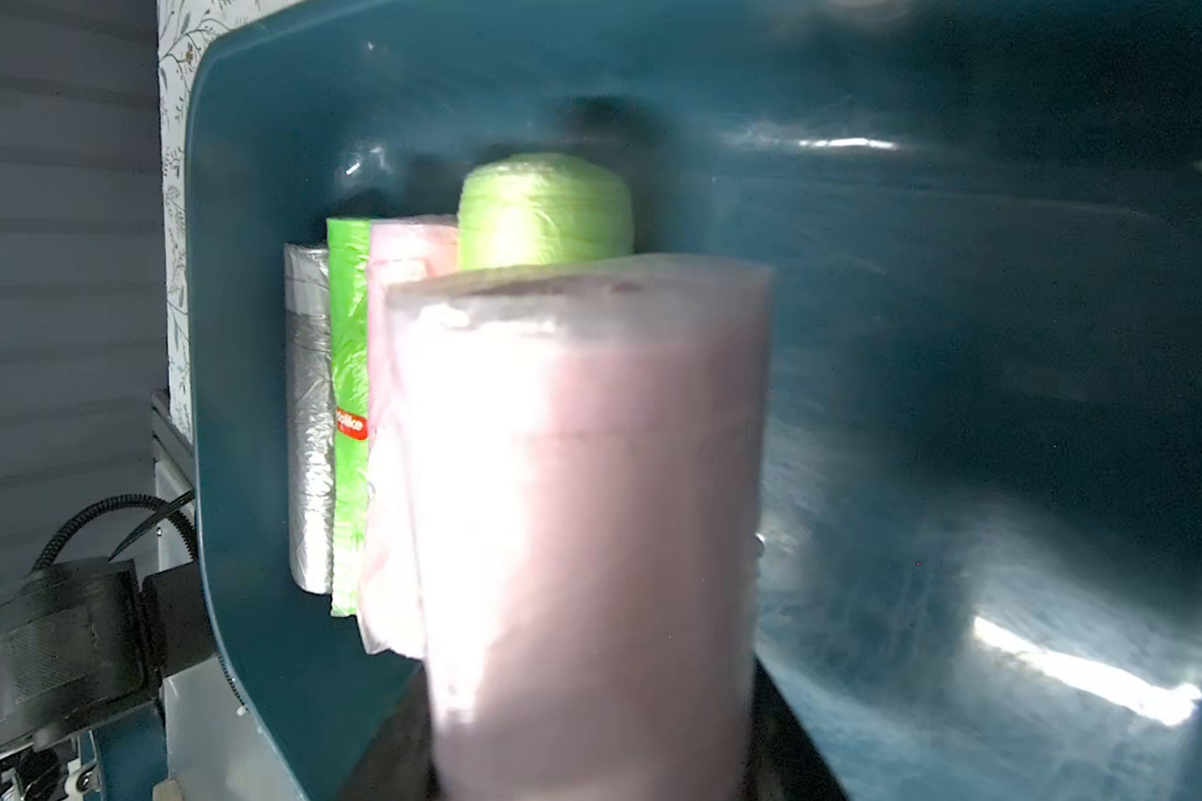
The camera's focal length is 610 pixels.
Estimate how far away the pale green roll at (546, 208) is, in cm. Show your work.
Actual size ≈ 4.6 cm
Opposite edges: (459, 214), (629, 203)
Size in pixels = √((629 - 459)² + (214 - 203)²) = 170 px
Depth = focal length · actual size / size in pixels = 610 · 4.6 / 170 = 16.5 cm
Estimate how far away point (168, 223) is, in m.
0.53
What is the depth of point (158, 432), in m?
0.63
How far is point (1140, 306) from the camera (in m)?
0.11
